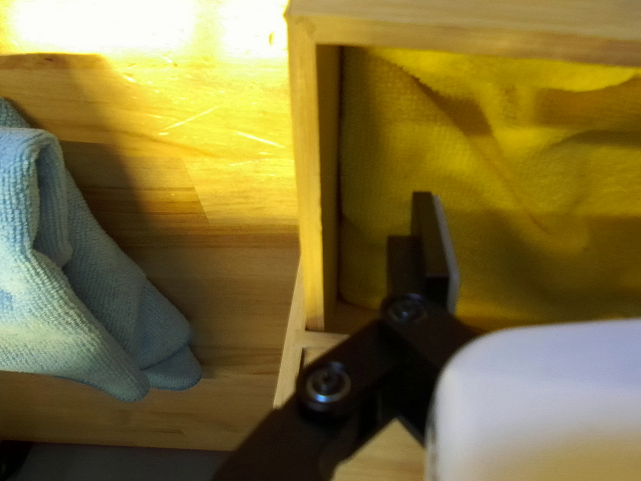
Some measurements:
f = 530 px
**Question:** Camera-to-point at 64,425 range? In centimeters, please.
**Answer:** 55.8 cm

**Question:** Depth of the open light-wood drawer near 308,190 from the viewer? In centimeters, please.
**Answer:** 13.1 cm

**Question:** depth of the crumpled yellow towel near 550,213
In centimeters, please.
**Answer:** 18.5 cm

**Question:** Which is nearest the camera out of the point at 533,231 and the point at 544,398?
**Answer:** the point at 544,398

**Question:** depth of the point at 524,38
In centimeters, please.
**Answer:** 9.5 cm

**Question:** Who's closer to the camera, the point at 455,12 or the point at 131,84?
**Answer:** the point at 455,12

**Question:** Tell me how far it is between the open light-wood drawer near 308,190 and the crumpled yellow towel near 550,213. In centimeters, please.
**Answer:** 10.3 cm

